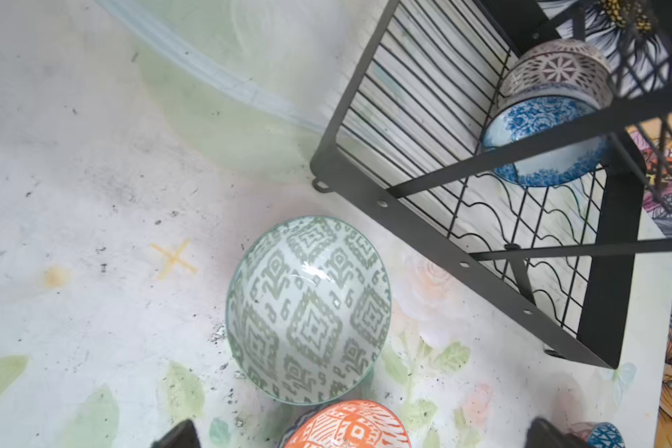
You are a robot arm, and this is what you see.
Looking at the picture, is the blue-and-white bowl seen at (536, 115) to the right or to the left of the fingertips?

right

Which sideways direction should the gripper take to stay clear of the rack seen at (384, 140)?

left

